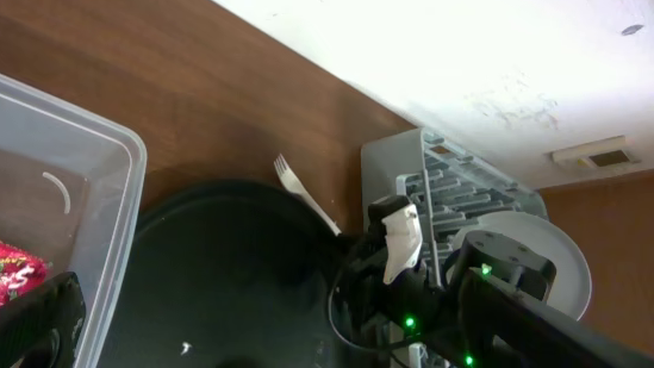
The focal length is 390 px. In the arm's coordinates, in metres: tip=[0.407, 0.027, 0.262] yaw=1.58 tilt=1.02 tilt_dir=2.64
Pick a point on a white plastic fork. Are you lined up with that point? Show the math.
White plastic fork: at (290, 181)
Going straight down, the gripper lands at: (49, 300)
Error right in the picture ≈ 0.245 m
Error up in the picture ≈ 0.147 m
Picture right, in the arm's axes = (cos(yaw), sin(yaw)) = (cos(1.58), sin(1.58)) = (-0.009, 1.000)
Picture up, in the arm's axes = (-sin(yaw), cos(yaw)) = (-1.000, -0.009)
Move = error right · picture right + error up · picture up = 0.245 · (-0.009, 1.000) + 0.147 · (-1.000, -0.009) = (-0.149, 0.244) m
New position = tip + move = (0.407, 0.027) + (-0.149, 0.244) = (0.258, 0.271) m
Length of the move = √((-0.149)² + 0.244²) = 0.286 m
Lined up (within 0.02 m)? 0.286 ≥ 0.02, so no
